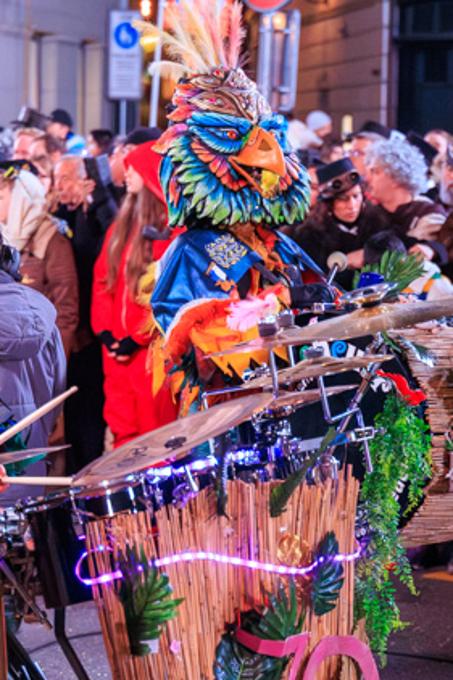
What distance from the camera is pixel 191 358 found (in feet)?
20.3

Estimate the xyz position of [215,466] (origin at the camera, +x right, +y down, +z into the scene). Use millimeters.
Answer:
(-23, 254, 3603)

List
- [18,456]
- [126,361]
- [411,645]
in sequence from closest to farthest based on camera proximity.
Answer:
1. [18,456]
2. [411,645]
3. [126,361]

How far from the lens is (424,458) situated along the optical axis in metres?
4.04

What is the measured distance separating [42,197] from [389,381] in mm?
6219

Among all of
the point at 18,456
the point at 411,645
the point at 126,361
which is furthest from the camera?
the point at 126,361

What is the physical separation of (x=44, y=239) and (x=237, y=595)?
624 centimetres

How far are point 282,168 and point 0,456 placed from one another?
2802mm

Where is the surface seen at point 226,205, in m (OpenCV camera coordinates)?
(0.00, -0.46, 6.14)

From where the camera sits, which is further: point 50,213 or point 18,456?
point 50,213

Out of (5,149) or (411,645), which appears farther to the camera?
(5,149)

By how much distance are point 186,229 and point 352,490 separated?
2473 millimetres

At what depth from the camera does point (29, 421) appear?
3740mm

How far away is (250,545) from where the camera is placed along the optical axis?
3.72 metres

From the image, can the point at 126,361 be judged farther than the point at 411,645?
Yes

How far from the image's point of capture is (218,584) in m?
3.65

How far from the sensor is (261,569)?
3736mm

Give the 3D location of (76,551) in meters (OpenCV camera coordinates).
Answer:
(-0.30, 0.43, 3.62)

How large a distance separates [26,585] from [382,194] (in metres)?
6.31

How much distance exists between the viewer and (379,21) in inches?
1156

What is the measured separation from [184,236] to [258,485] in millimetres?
2626

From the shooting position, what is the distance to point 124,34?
1951cm

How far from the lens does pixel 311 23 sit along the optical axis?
35674 mm
